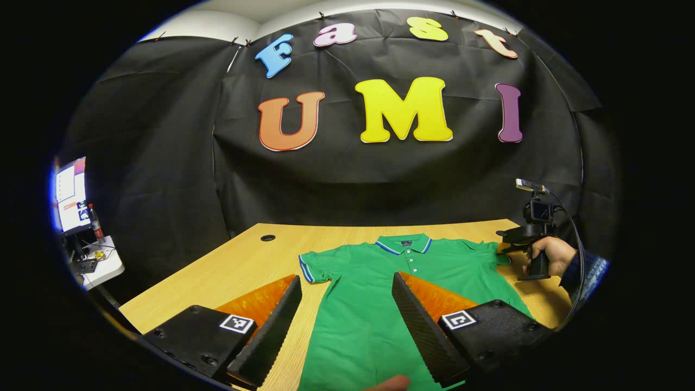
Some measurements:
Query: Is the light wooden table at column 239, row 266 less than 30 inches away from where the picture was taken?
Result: yes
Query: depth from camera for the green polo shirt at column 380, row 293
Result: Estimated at 11.5 inches.
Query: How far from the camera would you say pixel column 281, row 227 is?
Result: Looks like 25.4 inches.
